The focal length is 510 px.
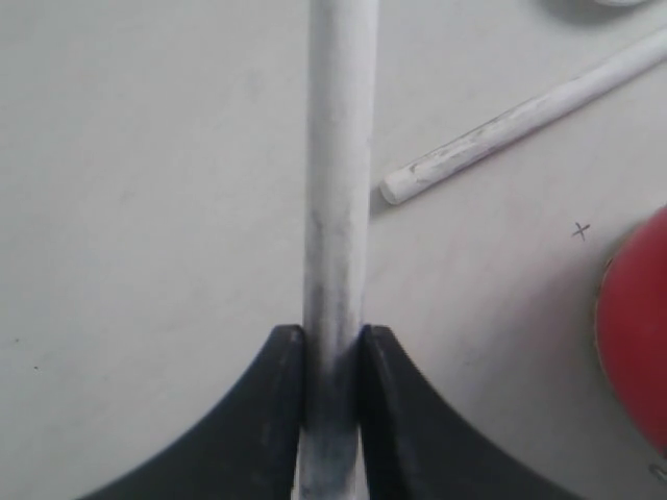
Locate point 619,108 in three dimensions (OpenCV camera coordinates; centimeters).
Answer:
(14.1, -5.8, 25.4)

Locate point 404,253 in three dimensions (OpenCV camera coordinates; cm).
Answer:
(3.6, 1.3, 25.2)

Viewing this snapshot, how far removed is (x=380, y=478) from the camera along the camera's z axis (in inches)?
3.30

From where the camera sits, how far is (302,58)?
0.852 feet

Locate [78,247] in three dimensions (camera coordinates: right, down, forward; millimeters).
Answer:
(-125, 10, 255)

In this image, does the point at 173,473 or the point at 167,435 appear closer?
the point at 173,473

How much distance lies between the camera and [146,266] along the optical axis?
0.833 feet

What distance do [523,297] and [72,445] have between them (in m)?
0.23

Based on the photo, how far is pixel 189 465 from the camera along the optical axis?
0.212 feet

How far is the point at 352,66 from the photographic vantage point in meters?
0.10

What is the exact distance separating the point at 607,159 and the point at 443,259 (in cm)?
9.4

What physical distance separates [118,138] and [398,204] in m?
0.14

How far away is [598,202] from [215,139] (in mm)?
191

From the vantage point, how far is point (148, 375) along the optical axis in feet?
0.82

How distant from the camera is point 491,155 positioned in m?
0.25

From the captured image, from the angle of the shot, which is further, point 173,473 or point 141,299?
point 141,299

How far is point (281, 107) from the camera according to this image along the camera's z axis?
0.847ft

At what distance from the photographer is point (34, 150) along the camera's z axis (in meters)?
0.26

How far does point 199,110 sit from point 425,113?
11.3 cm

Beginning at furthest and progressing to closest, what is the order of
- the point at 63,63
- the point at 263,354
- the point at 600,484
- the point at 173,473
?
the point at 63,63, the point at 600,484, the point at 263,354, the point at 173,473

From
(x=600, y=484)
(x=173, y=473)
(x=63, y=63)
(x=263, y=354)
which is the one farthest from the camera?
(x=63, y=63)

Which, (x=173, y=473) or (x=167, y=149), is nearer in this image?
(x=173, y=473)
